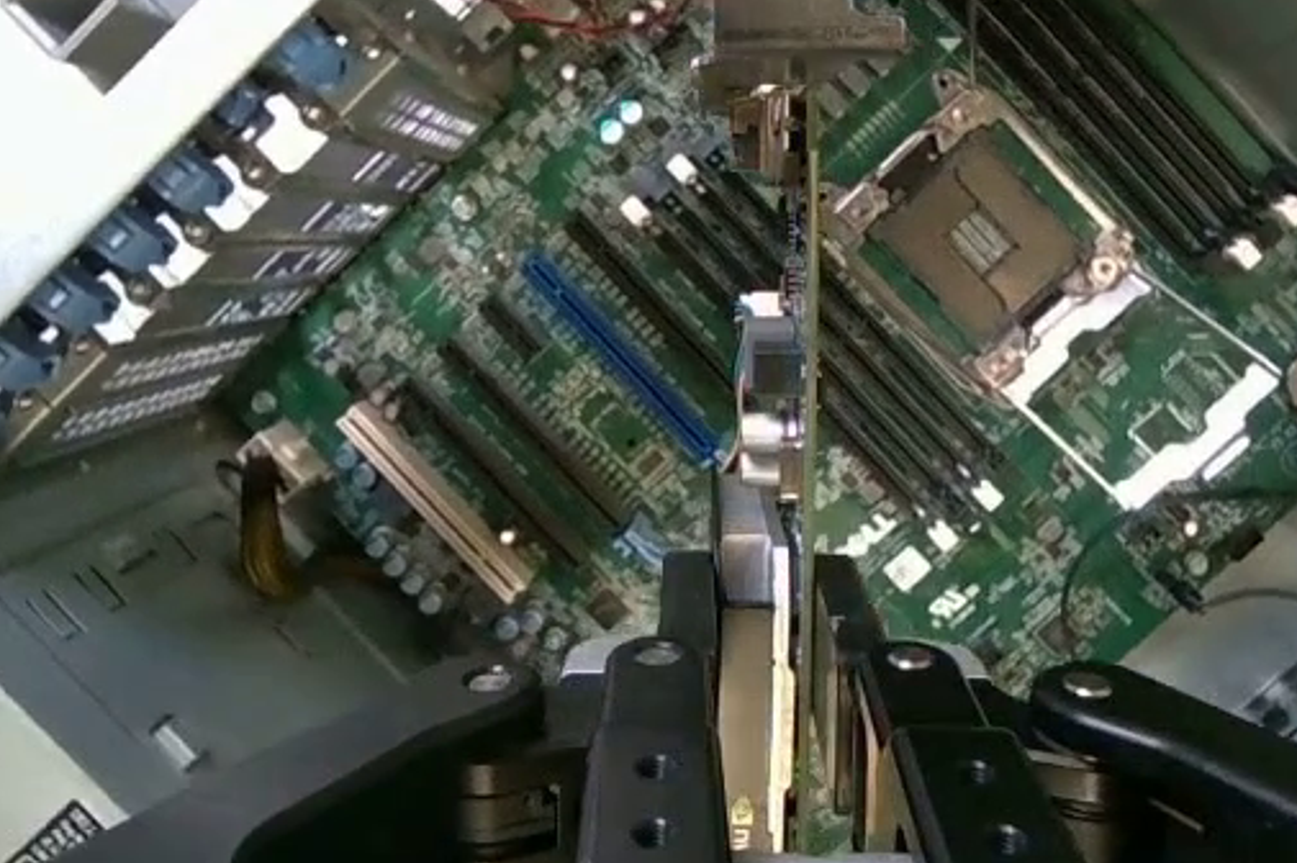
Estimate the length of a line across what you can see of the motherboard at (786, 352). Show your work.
True size ≈ 31.2 cm
Edge pixels: (457, 648), (1149, 26)
Size in pixels = √((1149 − 457)² + (648 − 26)²) = 930 px
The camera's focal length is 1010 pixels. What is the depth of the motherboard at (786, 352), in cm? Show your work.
Distance = focal length × true size ÷ size in pixels = 1010 × 31.2 ÷ 930 = 33.9 cm
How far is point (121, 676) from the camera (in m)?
0.24
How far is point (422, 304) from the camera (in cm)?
35.3
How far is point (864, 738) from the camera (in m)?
0.10
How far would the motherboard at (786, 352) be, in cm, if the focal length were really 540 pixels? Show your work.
Distance = focal length × true size ÷ size in pixels = 540 × 31.2 ÷ 930 = 18.1 cm
